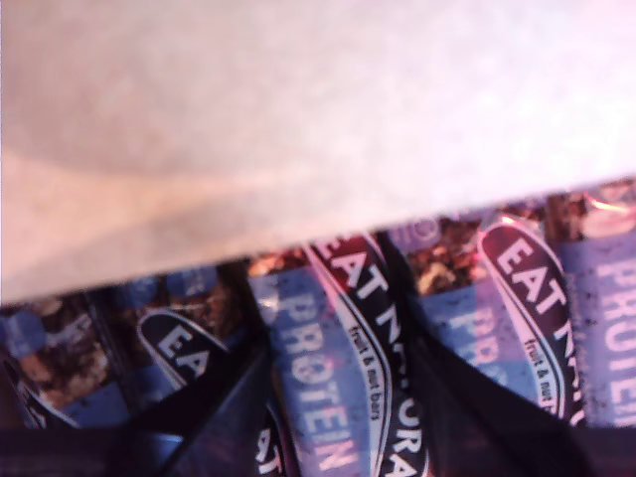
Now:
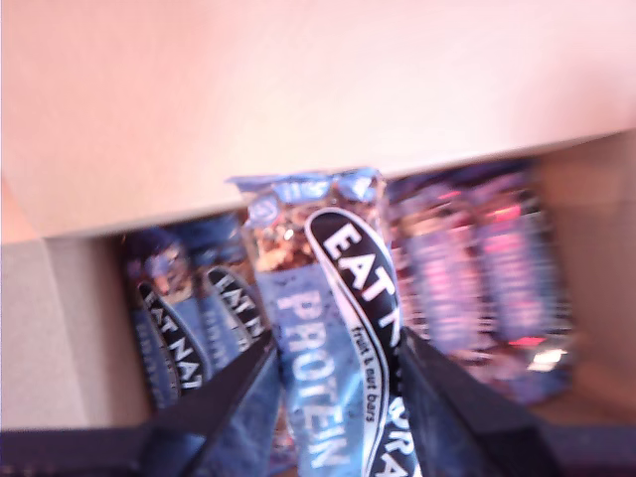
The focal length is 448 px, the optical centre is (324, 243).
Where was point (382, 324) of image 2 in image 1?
moved
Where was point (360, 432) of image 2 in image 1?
moved
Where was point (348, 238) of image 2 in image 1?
moved
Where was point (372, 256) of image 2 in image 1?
moved
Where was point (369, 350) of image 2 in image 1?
moved
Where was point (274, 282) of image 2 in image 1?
moved
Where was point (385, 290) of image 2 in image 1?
moved
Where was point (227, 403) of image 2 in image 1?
on the gripper
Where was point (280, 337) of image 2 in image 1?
moved
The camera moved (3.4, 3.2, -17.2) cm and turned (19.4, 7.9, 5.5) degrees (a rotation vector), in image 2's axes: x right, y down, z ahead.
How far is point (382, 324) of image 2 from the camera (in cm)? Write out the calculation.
Match in image 1: it moved, so can't triangulate
Estimated depth ≈ 11.4 cm
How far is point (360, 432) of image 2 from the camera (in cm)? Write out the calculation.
Match in image 1: it moved, so can't triangulate
Estimated depth ≈ 12.1 cm
